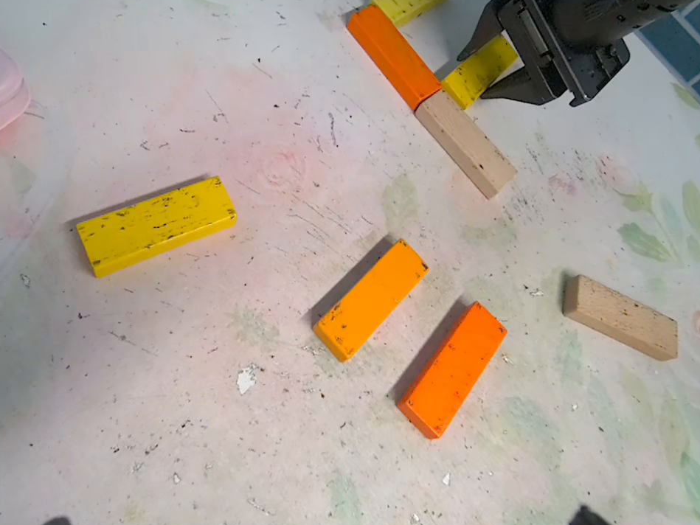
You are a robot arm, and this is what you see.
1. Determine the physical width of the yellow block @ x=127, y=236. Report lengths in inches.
Something like 1.2 in.
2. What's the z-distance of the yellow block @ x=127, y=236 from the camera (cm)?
Approximately 28.9 cm.
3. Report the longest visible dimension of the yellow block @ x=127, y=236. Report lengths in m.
That's around 0.087 m.
